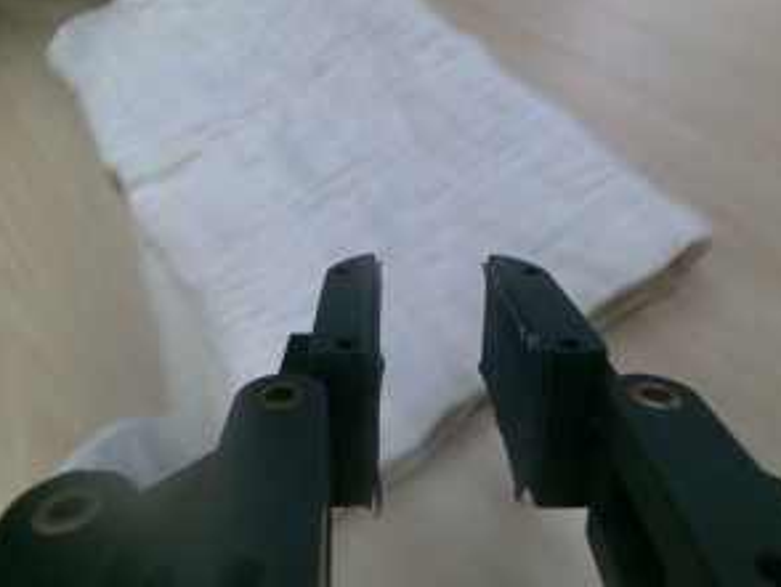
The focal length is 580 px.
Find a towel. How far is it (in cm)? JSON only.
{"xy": [351, 120], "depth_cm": 21.1}
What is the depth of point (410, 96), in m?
0.21
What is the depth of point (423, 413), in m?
0.14
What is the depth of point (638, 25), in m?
0.22
